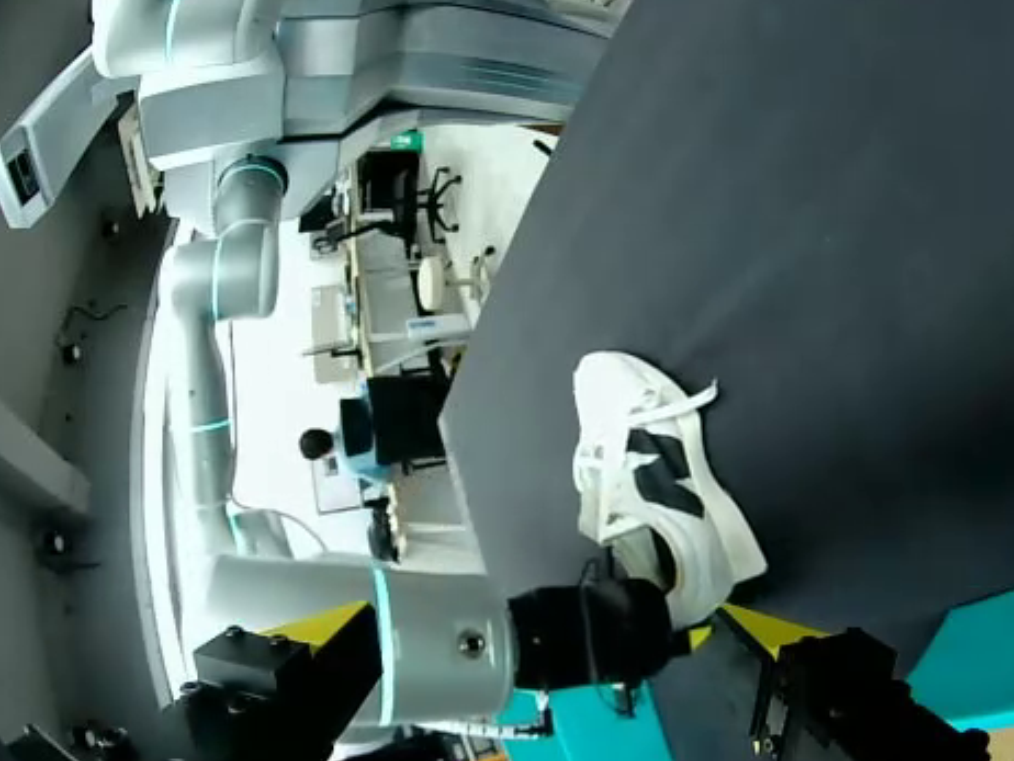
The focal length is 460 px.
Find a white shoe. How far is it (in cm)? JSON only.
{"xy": [644, 479], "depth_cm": 38.8}
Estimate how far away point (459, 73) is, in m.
0.615
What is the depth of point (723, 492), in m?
0.395
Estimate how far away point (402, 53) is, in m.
0.556
